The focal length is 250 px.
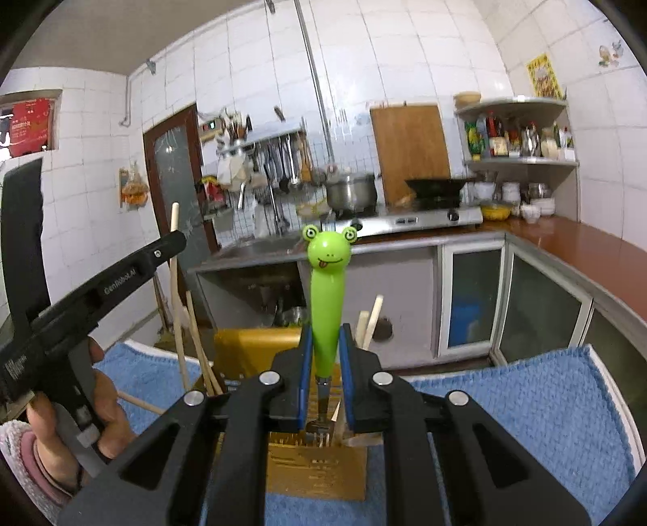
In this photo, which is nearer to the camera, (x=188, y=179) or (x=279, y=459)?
(x=279, y=459)

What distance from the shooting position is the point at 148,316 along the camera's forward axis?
6.072ft

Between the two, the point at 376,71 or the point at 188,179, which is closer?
the point at 376,71

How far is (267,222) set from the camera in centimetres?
157.0

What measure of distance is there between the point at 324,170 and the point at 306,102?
1.559 ft

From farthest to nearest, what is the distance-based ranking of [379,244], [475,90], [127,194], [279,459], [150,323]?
1. [150,323]
2. [127,194]
3. [475,90]
4. [379,244]
5. [279,459]

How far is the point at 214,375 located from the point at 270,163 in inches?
56.25

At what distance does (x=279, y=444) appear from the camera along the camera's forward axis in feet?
0.426

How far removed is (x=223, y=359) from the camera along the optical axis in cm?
20.4

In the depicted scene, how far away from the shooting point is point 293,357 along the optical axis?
0.094 m

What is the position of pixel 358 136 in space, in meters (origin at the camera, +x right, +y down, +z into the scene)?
(0.205, -0.773, 1.335)

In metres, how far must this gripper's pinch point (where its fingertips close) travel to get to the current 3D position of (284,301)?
1.334

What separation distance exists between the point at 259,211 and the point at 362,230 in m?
0.806

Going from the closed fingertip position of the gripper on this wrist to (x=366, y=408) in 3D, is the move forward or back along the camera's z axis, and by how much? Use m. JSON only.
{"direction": "back", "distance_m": 0.061}

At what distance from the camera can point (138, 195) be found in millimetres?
1673

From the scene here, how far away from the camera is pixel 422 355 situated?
1176 mm

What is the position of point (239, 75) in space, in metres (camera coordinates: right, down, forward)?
(-0.582, -1.327, 1.283)

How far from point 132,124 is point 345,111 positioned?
1964mm

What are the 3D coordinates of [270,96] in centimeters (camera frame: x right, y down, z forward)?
(-34.6, -110.0, 131.6)

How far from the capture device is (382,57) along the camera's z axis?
44.10 inches

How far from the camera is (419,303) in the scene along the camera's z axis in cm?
108.2

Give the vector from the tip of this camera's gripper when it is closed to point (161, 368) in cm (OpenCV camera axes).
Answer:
(-32.5, 16.8, 25.9)

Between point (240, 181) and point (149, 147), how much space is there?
113.7cm

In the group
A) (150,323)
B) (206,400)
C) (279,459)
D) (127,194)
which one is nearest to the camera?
(206,400)

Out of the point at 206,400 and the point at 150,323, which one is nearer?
the point at 206,400

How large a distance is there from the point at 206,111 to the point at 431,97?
1527mm

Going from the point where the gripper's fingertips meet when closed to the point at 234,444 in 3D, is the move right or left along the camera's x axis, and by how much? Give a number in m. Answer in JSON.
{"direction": "left", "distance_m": 0.023}
